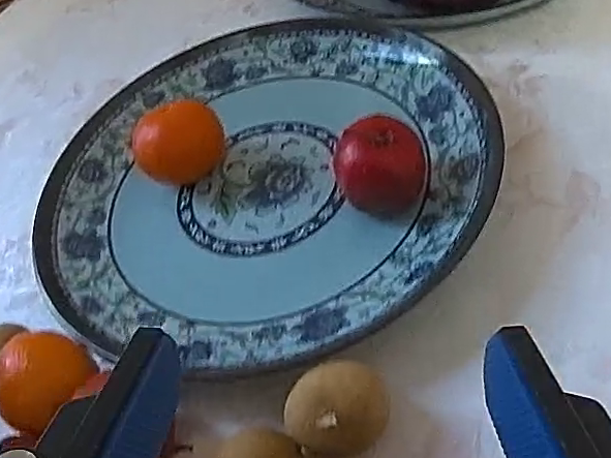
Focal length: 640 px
**Can I get the width of the red apple near (376, 155), in centimeters?**
3.0 cm

**Estimate the camera's range to the red apple near (376, 155). (in centimeters)**
19.7 cm

**How far from the blue patterned plate near (256, 267) is the red apple near (376, 155), in centimeters?**
5.4 cm

**Guess how far the blue patterned plate near (256, 267) is from the lens. (in centimeters)**
20.8 cm

